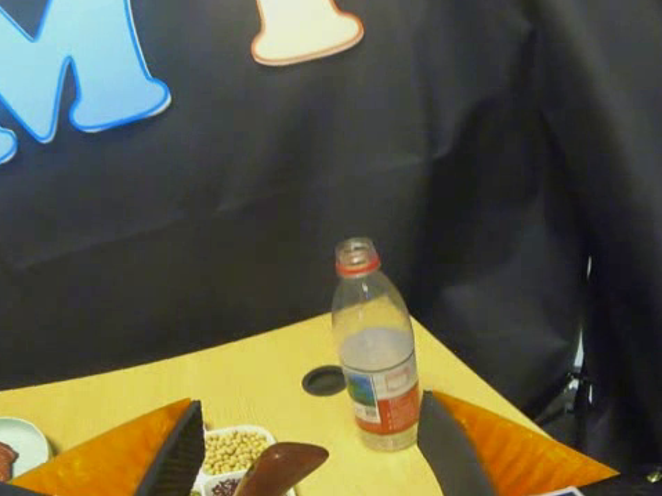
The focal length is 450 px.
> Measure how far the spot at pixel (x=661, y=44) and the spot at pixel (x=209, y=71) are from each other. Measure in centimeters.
69.1
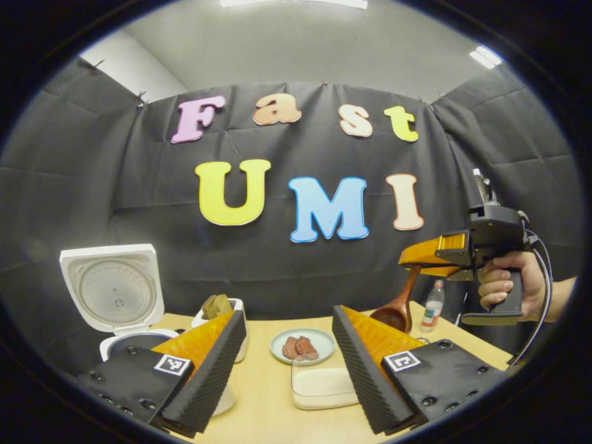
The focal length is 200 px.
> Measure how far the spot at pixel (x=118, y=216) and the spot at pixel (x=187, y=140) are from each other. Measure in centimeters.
61.4
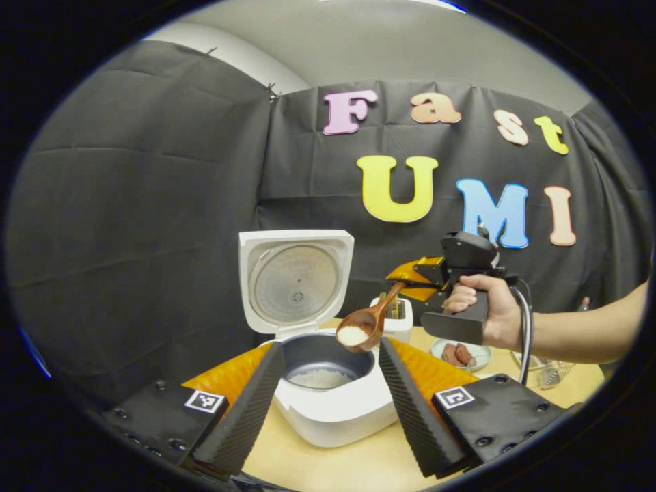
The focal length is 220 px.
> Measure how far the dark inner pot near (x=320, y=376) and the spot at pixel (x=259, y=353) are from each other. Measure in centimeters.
44.6
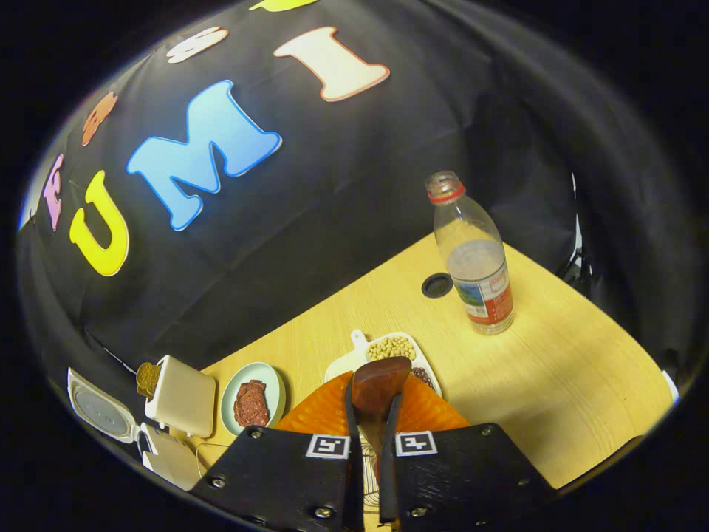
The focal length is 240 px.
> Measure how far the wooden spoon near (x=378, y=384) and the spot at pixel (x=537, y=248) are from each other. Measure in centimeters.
77.1
